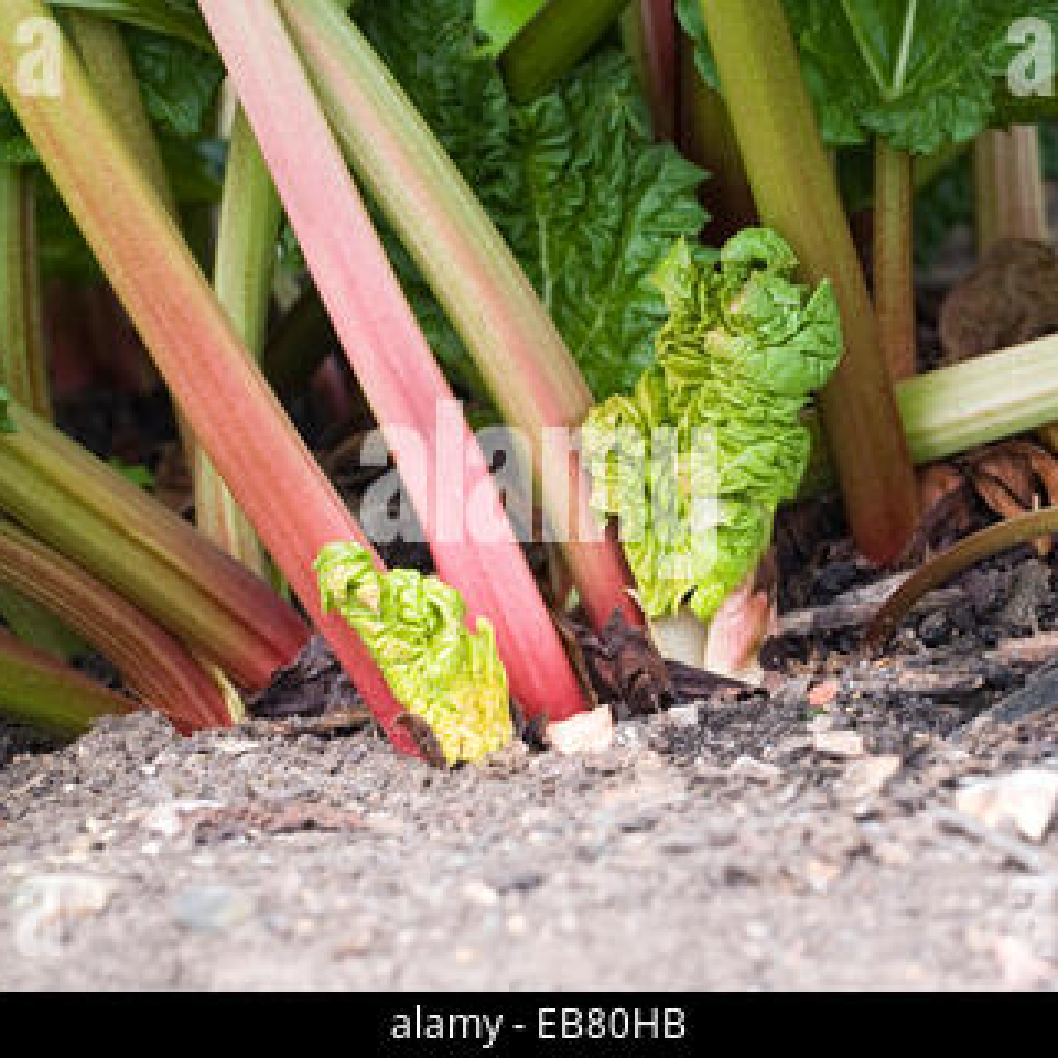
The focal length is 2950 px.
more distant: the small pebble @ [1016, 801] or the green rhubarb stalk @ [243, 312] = the green rhubarb stalk
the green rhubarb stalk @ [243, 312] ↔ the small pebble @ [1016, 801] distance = 35.6 cm
